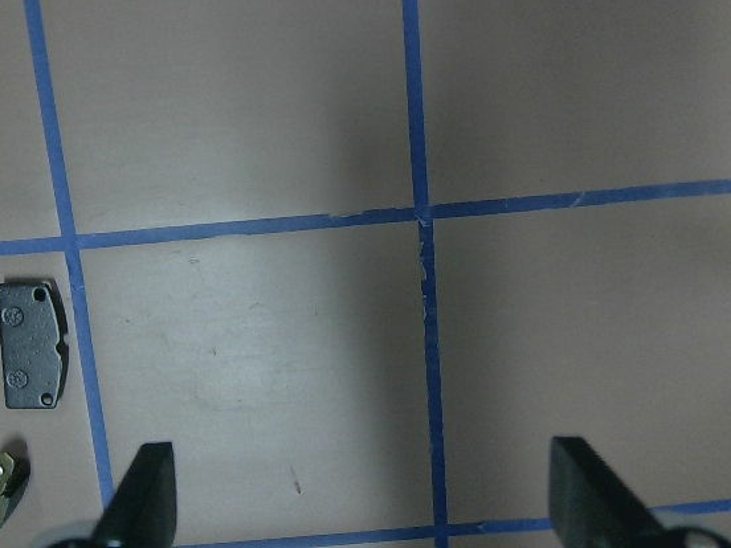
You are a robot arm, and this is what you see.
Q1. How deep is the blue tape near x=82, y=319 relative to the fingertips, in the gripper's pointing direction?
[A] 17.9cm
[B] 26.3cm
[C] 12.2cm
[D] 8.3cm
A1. [B]

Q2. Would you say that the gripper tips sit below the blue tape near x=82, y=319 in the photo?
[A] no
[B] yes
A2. [B]

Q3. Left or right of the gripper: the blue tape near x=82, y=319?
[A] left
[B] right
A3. [A]

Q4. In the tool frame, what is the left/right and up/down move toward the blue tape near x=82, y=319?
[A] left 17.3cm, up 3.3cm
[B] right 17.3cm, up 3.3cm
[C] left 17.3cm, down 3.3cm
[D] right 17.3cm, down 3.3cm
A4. [C]

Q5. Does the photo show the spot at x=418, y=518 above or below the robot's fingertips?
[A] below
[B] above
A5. [A]

